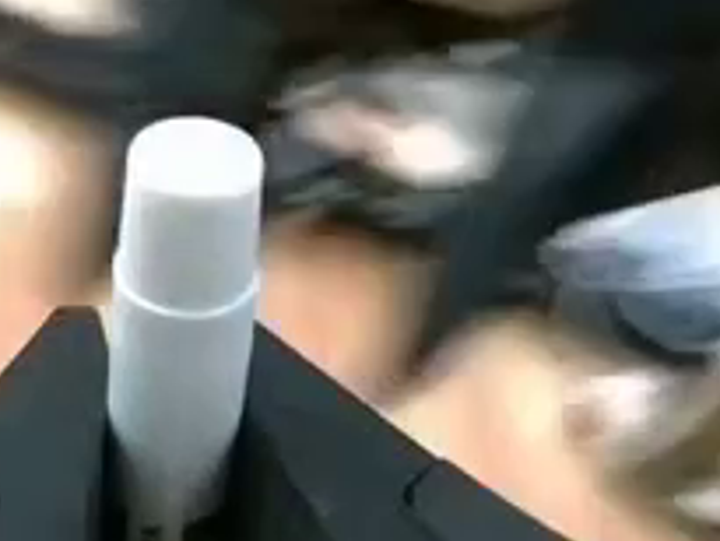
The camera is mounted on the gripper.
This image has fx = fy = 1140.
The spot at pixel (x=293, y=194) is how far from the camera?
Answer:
65.0cm or so.
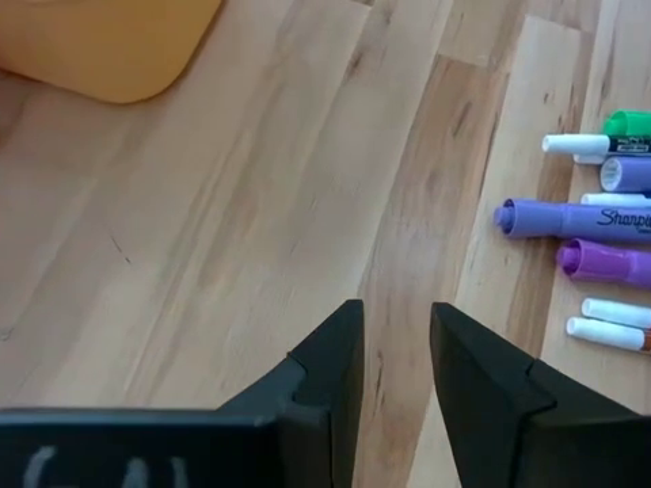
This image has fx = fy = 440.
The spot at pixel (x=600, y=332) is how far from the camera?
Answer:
18.5cm or so.
